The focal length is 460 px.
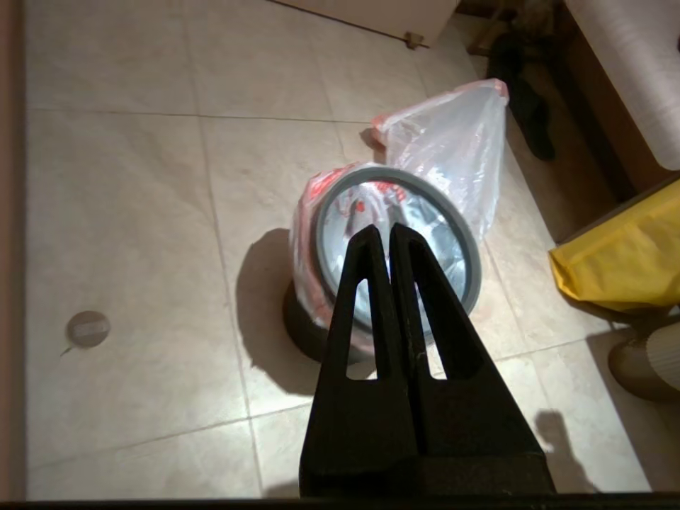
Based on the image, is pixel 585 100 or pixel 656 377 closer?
pixel 656 377

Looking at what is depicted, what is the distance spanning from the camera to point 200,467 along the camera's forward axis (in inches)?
26.54

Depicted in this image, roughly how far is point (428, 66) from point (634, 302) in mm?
855

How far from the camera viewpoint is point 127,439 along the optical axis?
0.658 metres

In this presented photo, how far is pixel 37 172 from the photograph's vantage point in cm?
78.8

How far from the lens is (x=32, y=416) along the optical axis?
0.631 m

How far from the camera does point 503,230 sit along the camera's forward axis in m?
1.113

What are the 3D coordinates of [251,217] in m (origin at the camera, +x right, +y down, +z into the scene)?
(-0.177, -0.073, 0.902)

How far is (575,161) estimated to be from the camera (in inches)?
54.17

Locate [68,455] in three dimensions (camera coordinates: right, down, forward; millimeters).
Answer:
(-375, 277, 626)

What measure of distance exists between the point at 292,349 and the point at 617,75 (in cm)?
87.2

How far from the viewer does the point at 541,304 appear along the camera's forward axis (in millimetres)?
1046

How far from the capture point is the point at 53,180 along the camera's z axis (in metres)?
0.791

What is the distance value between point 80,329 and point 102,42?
638mm

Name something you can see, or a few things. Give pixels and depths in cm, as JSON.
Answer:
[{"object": "bin", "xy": [473, 280], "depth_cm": 64.3}]

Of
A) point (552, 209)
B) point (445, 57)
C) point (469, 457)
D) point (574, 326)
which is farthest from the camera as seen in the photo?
point (445, 57)

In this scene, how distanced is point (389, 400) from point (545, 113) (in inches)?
58.61

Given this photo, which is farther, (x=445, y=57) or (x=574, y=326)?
(x=445, y=57)
